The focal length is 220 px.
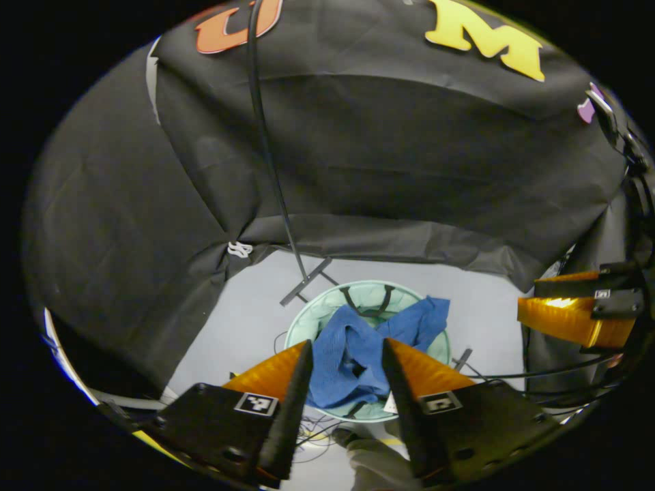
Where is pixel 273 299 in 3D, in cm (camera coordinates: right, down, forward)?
(-24.9, 27.6, 93.7)

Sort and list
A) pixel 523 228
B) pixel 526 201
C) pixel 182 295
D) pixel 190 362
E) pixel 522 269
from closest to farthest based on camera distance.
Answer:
pixel 526 201 → pixel 523 228 → pixel 522 269 → pixel 190 362 → pixel 182 295

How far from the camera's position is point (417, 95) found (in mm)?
346

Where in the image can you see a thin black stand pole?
(267,152)

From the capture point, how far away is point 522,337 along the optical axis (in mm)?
585

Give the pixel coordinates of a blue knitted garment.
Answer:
(357, 354)

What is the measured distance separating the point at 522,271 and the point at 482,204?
47.3 cm

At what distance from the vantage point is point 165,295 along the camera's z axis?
0.852m

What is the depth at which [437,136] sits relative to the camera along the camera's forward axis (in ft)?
1.382

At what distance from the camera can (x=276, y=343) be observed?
0.808 meters

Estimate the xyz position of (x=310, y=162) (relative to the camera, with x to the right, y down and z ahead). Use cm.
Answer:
(-5.4, -26.9, 58.3)

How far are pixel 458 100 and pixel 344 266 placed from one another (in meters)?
0.827

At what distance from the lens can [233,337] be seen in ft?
2.788

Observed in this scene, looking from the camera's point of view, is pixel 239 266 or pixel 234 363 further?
pixel 239 266

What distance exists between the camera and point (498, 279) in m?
0.771

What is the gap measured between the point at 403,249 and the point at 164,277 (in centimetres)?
108.2

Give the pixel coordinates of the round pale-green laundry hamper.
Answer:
(316, 317)

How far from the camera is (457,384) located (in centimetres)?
7.4

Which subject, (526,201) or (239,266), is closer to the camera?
(526,201)

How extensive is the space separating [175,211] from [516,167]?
3.703ft
